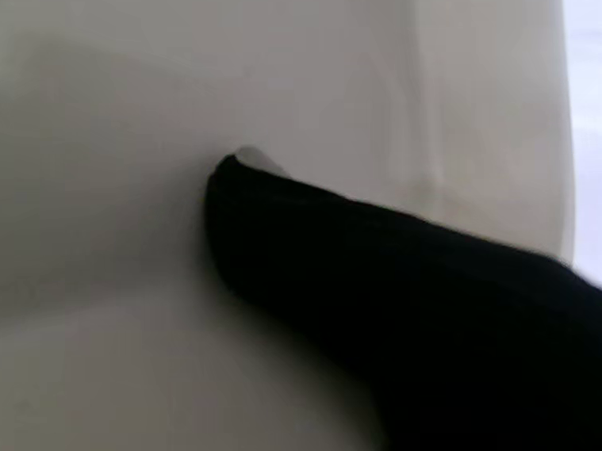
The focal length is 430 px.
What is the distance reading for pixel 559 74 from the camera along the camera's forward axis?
242mm

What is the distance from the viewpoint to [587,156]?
226 mm

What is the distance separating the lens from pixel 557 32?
0.230 metres

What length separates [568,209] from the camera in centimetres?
25.2

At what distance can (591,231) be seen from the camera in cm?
23.2
